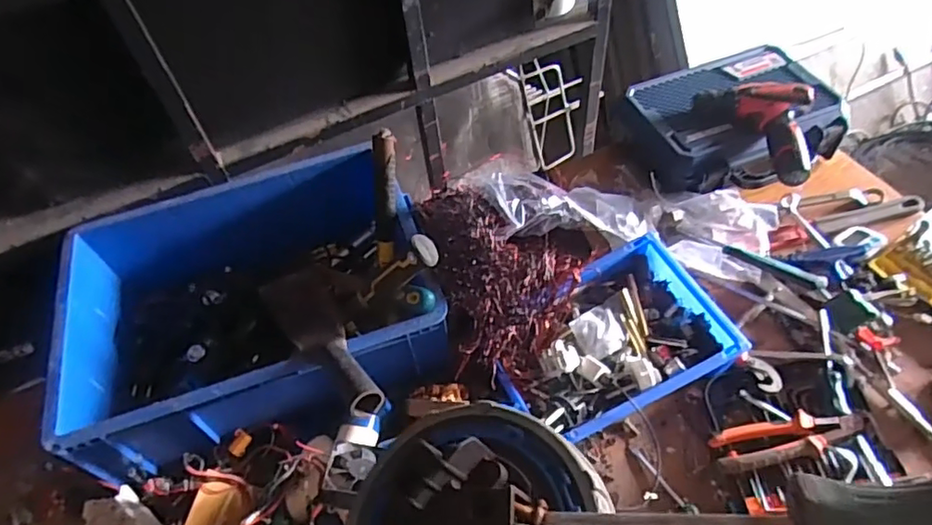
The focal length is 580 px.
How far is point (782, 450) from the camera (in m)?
0.732
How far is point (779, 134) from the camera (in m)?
0.955
